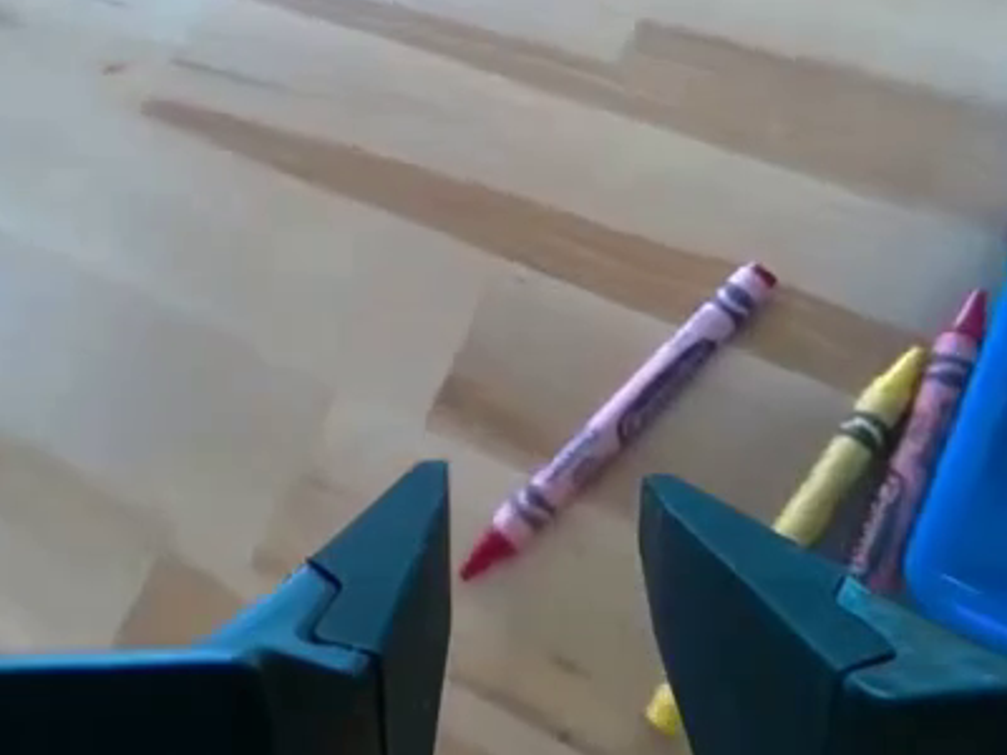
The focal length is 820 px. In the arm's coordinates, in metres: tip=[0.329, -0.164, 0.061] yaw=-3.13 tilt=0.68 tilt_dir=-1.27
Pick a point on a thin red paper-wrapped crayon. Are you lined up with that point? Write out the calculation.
Thin red paper-wrapped crayon: pixel (625, 419)
Spot straight below the gripper: (612, 537)
Offset right in the picture ≈ 0.003 m
Offset up in the picture ≈ 0.025 m
Picture right, in the arm's axes = (cos(yaw), sin(yaw)) = (cos(-3.13), sin(-3.13)) = (-1.000, -0.012)
Picture up, in the arm's axes = (-sin(yaw), cos(yaw)) = (0.012, -1.000)
Move = offset right × picture right + offset up × picture up = 0.003 × (-1.000, -0.012) + 0.025 × (0.012, -1.000) = (-0.003, -0.025) m
Goal = tip + move = (0.329, -0.164) + (-0.003, -0.025) = (0.326, -0.189) m
Distance to move = √((-0.003)² + (-0.025)²) = 0.025 m
Lined up (within 0.02 m)? 0.025 ≥ 0.02, so no
